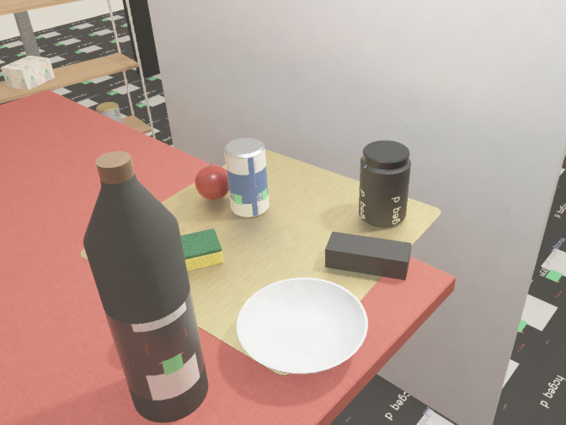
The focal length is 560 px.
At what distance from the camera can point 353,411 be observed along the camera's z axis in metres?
1.567

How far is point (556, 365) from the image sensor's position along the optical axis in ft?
5.436

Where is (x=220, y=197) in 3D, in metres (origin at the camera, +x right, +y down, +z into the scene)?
(-0.111, -0.026, 0.989)

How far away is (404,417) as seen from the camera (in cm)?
153.9

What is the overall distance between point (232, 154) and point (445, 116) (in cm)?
47.5

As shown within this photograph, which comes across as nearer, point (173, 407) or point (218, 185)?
point (173, 407)

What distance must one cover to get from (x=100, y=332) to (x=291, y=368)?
0.267 meters

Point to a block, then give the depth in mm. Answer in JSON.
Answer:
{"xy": [368, 255], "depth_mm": 798}

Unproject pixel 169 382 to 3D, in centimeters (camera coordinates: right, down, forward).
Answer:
(-12.0, 18.0, 59.3)

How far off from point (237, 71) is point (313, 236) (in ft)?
2.435

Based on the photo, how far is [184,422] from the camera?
0.626 metres

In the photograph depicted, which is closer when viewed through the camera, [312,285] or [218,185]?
[312,285]

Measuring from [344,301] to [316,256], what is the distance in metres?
0.133

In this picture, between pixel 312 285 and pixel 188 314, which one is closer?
pixel 188 314

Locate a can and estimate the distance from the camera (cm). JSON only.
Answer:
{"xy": [247, 177], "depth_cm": 90.2}

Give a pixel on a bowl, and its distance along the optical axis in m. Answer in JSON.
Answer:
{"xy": [301, 325], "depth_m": 0.731}

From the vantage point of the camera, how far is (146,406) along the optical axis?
61.6 centimetres

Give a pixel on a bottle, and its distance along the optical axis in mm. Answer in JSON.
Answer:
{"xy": [146, 293], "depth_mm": 522}

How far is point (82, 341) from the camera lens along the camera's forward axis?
0.737 m

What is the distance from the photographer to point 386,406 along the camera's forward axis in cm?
157.4

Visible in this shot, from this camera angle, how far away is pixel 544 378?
5.320 ft
